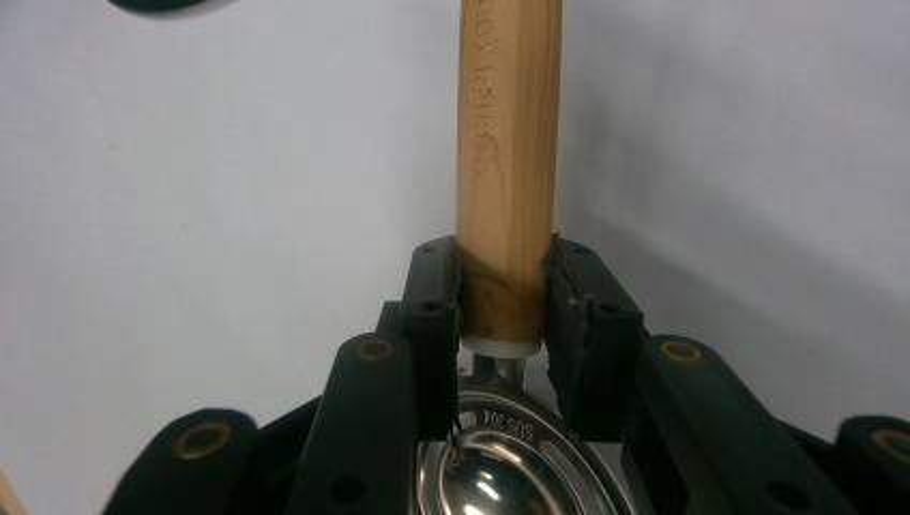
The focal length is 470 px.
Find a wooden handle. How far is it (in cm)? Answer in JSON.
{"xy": [509, 26], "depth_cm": 8.7}
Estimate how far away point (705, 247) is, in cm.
13.0
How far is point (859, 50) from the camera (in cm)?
12.6
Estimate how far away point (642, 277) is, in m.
0.133
